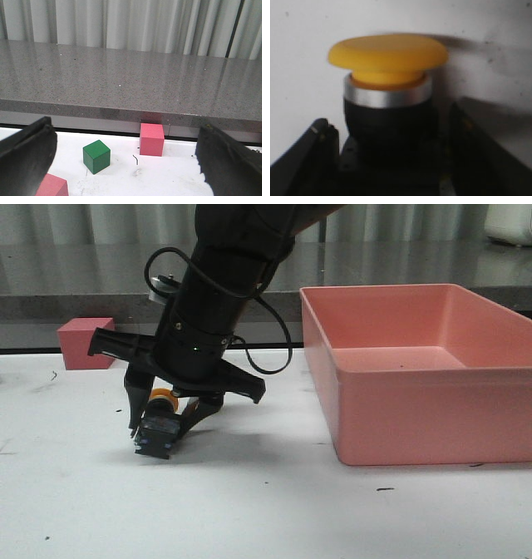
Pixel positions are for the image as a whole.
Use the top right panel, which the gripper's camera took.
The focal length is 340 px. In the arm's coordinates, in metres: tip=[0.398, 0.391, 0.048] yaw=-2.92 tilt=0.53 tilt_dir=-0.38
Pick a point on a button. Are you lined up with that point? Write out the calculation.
Button: pixel (388, 58)
Going straight down, the gripper lands at: (394, 142)
Offset right in the picture: about 0.005 m
Offset up in the picture: about 0.031 m
Picture right, in the arm's axes = (cos(yaw), sin(yaw)) = (cos(-2.92), sin(-2.92)) = (-0.976, -0.220)
Picture up, in the arm's axes = (-sin(yaw), cos(yaw)) = (0.220, -0.976)
Move = offset right * picture right + offset up * picture up = 0.005 * (-0.976, -0.220) + 0.031 * (0.220, -0.976) = (0.002, -0.031) m
New position = tip + move = (0.398, 0.391) + (0.002, -0.031) = (0.400, 0.360) m
Length of the move = sqrt(0.002^2 + (-0.031)^2) = 0.031 m
Lined up (within 0.02 m)? 0.031 >= 0.02, so no
